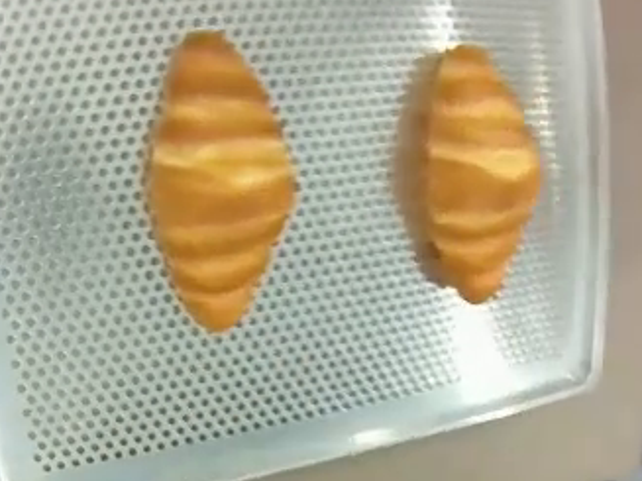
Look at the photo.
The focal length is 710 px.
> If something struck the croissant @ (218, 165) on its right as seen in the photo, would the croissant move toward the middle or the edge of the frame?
the edge
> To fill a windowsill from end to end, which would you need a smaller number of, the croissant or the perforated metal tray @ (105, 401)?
the perforated metal tray
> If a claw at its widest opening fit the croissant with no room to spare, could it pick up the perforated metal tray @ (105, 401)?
no
